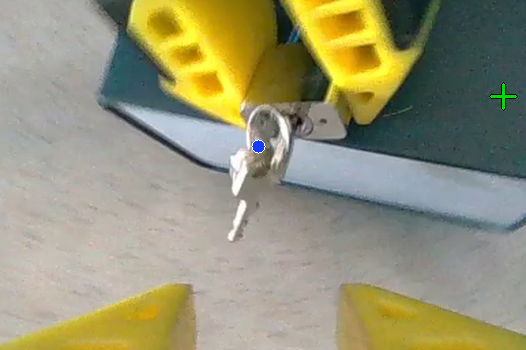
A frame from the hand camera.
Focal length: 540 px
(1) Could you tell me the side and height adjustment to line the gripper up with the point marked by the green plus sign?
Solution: I'd say 7.1cm to the right and 0.7cm up.
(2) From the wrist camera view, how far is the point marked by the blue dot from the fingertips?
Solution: 6.2cm away.
